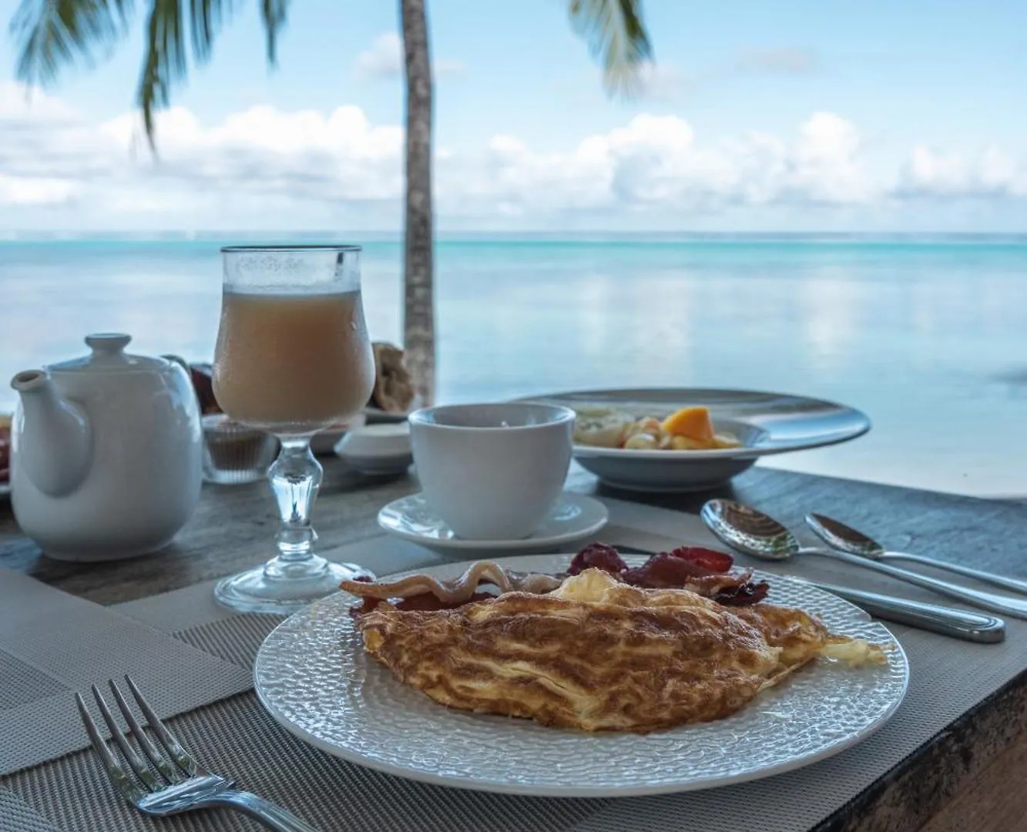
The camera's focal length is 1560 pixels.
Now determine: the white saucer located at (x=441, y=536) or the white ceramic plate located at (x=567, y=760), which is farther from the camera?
The white saucer.
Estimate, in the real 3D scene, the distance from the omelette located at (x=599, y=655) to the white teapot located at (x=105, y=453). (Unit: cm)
36.6 centimeters.
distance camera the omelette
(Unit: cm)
62.6 centimeters.
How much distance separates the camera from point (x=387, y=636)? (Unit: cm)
65.4 centimeters.
